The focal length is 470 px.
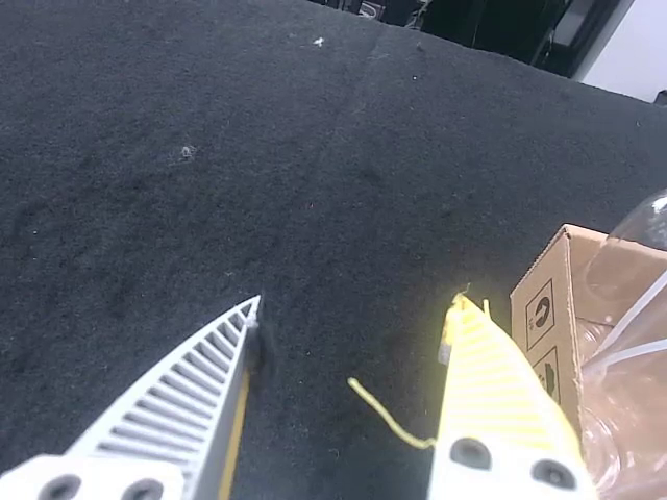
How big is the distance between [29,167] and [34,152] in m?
0.01

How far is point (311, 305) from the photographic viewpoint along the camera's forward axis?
21.8 centimetres

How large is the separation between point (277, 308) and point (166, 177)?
0.337ft

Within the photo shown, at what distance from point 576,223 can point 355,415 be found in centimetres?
17.7

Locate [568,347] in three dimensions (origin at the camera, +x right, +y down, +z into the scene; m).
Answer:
(0.081, 0.034, 0.157)

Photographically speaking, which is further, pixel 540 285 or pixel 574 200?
pixel 574 200

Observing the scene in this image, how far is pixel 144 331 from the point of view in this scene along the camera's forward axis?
0.656 feet

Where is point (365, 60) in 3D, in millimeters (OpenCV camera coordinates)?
(33, -141, 365)

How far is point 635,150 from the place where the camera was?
1.076 ft

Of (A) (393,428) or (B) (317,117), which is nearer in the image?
(A) (393,428)

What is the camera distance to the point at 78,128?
0.907 feet

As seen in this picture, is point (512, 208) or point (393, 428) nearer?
point (393, 428)

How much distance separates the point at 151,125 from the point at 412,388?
0.21m

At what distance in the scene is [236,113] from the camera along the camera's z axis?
0.30m

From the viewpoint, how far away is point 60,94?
296mm

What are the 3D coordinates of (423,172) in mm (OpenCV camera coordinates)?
(62, -44, 288)

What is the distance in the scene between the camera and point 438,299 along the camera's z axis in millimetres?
228

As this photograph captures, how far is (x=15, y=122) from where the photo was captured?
0.901 ft

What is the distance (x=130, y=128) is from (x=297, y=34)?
16.7 cm

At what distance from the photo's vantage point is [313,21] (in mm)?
396

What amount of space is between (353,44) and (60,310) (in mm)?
292
